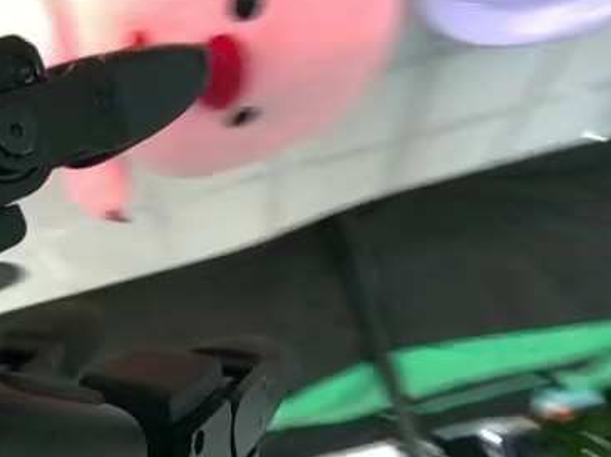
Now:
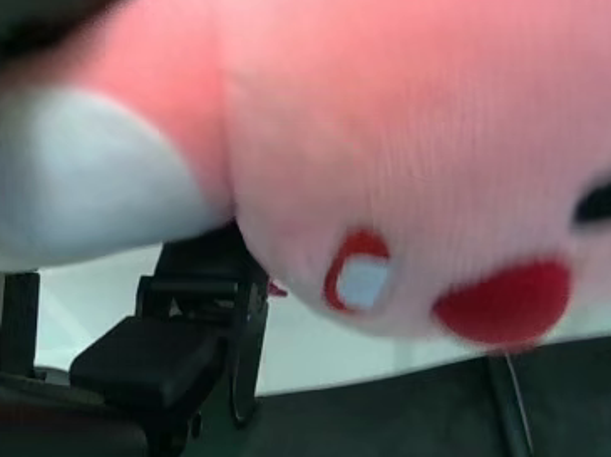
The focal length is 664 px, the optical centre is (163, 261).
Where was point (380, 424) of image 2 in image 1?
[260, 292]
